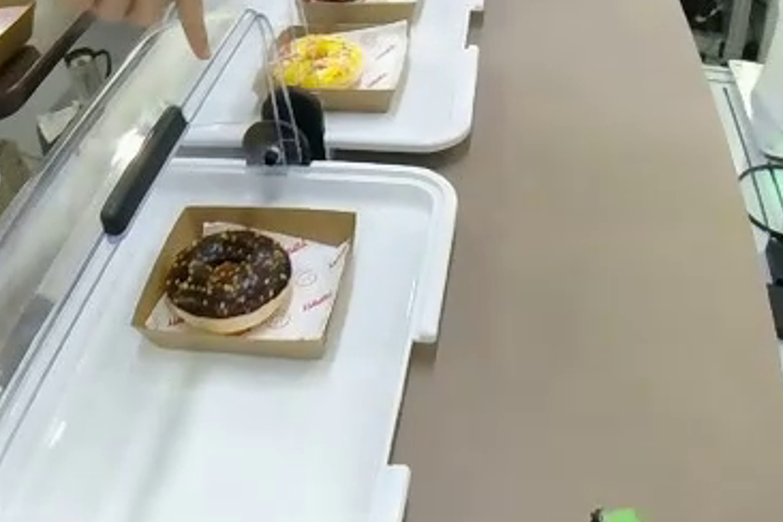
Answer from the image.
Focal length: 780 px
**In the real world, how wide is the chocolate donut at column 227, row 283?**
90 millimeters

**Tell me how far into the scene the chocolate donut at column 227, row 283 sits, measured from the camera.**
537 millimeters

